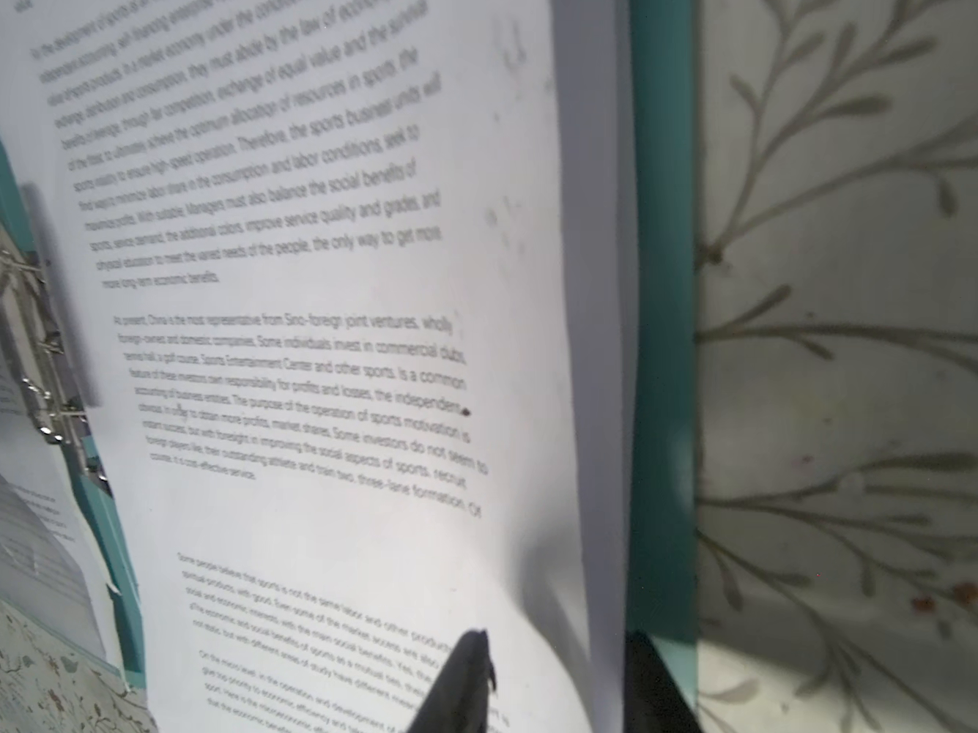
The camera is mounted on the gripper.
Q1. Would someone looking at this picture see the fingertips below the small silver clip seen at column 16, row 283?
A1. yes

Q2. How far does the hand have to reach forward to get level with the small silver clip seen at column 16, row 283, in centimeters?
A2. 8.5 cm

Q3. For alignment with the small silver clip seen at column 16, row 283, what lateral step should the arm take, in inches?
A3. left 6.3 in

